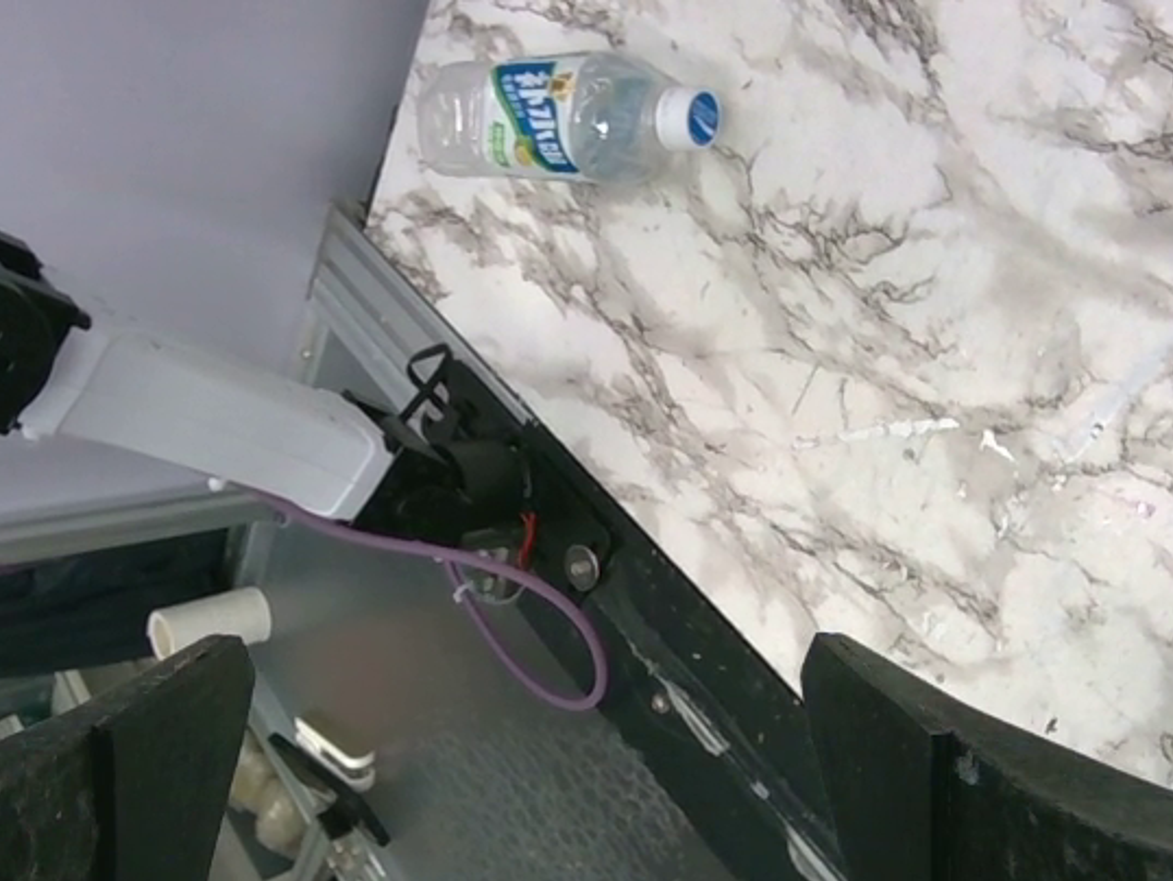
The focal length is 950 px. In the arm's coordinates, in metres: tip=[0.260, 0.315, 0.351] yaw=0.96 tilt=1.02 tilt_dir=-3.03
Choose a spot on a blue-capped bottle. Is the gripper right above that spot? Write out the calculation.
Blue-capped bottle: pixel (561, 116)
Spot straight below the gripper: (1155, 464)
Error right in the image: about -0.269 m
Error up in the image: about 0.164 m
Image right, in the arm's axes = (cos(yaw), sin(yaw)) = (cos(0.96), sin(0.96)) = (0.574, 0.819)
Image up, in the arm's axes = (-sin(yaw), cos(yaw)) = (-0.819, 0.574)
Move = error right * image right + error up * image up = -0.269 * (0.574, 0.819) + 0.164 * (-0.819, 0.574) = (-0.289, -0.126) m
Goal = tip + move = (0.260, 0.315) + (-0.289, -0.126) = (-0.029, 0.189) m
Length of the move = sqrt((-0.289)^2 + (-0.126)^2) = 0.315 m
Lined up (within 0.02 m)? 0.315 >= 0.02, so no
